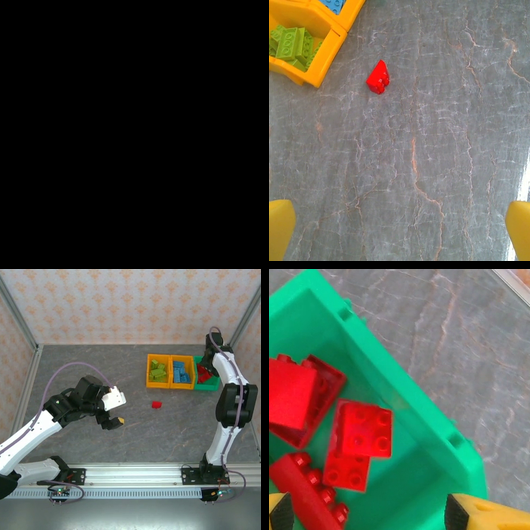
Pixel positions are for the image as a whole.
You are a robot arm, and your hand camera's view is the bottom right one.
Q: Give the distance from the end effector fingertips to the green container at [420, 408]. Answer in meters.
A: About 0.06 metres.
